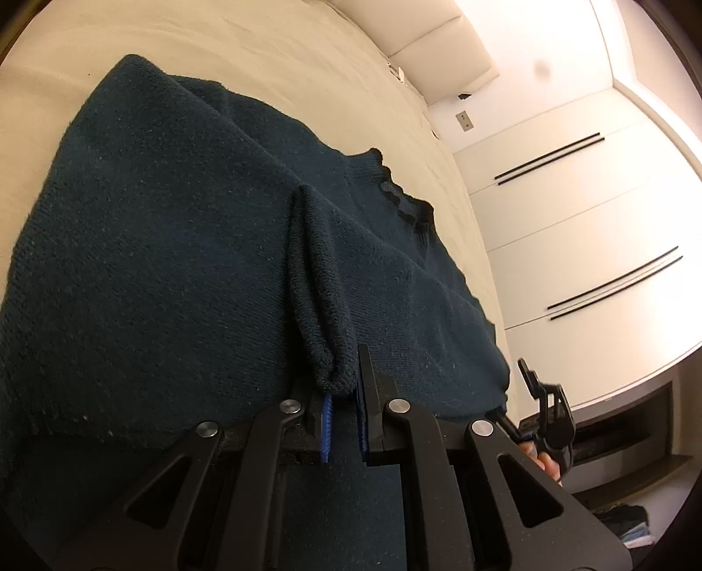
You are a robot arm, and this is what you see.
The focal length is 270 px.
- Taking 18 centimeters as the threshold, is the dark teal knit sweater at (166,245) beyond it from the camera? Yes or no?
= No
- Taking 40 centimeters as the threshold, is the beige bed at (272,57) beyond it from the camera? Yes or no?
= No
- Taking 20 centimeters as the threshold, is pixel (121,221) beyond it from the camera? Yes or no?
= No
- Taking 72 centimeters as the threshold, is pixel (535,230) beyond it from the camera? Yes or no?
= Yes
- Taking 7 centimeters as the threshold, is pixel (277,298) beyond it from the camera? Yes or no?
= Yes
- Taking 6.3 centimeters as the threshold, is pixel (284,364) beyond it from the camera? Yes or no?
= Yes
